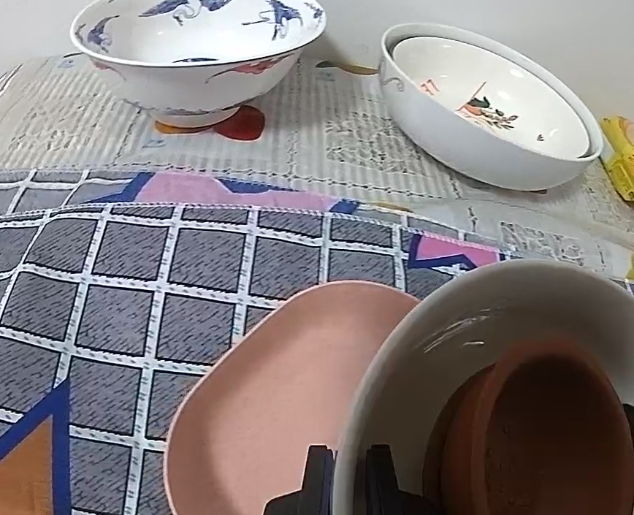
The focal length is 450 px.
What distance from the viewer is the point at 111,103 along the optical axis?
0.33 metres

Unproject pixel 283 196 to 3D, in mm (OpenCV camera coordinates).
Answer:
(-20, -37, 270)

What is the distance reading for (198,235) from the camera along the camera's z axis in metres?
0.24

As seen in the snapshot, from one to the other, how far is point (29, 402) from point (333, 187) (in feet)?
0.74

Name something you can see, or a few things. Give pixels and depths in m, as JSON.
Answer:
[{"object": "nested lemon bowls", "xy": [490, 107], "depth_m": 0.398}, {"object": "crane bowl", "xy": [198, 42], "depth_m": 0.354}, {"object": "white bowl", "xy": [470, 330], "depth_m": 0.116}, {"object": "checked cloth", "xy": [61, 304], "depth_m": 0.205}, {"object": "brown dish", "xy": [543, 459], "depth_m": 0.111}, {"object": "pink plate", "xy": [266, 407], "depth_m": 0.188}]

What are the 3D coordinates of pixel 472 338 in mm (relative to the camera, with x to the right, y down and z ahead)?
(43, 21, 117)

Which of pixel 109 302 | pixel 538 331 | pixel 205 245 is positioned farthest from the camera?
pixel 205 245

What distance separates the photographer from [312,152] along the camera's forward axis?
12.65 inches

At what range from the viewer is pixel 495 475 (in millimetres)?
109

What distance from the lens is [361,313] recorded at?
0.674 ft

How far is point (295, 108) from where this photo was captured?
0.36 meters

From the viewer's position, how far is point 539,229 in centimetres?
31.0

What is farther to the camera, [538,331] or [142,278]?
[142,278]

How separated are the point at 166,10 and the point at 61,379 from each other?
0.31 m

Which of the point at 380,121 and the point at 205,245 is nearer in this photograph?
the point at 205,245

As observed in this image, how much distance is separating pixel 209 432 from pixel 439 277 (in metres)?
0.16

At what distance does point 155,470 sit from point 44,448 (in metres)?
0.05

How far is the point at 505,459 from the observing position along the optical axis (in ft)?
0.37
